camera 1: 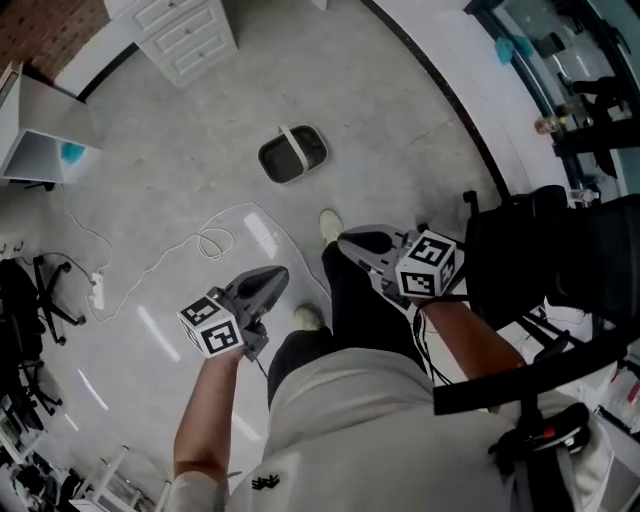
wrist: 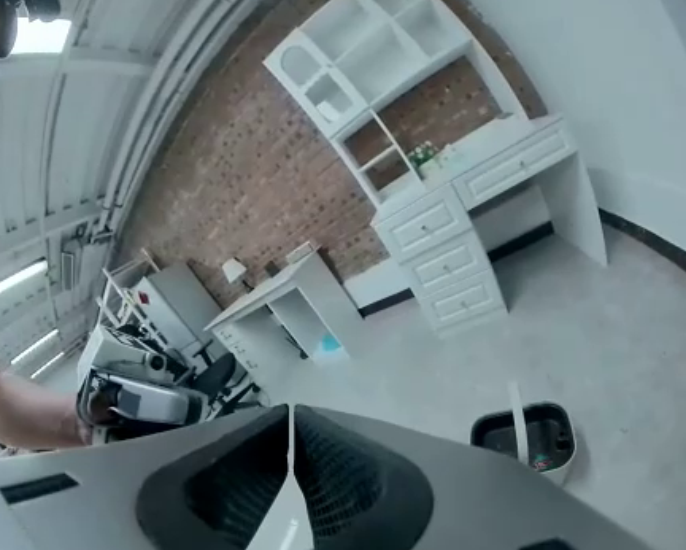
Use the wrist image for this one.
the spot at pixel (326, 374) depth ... 1.62 m.
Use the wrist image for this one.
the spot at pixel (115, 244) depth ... 2.52 m.
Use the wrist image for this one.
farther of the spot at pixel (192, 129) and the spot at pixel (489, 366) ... The spot at pixel (192, 129).
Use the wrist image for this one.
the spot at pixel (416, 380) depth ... 1.15 m.
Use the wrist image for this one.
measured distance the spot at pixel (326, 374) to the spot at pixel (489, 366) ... 1.05 m.
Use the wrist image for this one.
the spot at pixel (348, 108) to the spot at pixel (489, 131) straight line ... 0.81 m.
